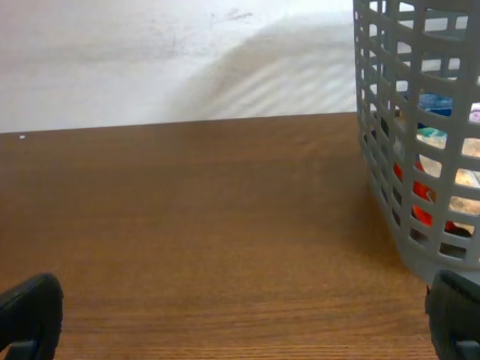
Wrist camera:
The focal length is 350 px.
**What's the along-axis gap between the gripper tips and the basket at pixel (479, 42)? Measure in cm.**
~11.6 cm

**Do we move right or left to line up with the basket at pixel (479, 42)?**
Right

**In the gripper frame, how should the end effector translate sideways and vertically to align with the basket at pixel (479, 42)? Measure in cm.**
Right: 11.2 cm / up: 5.1 cm

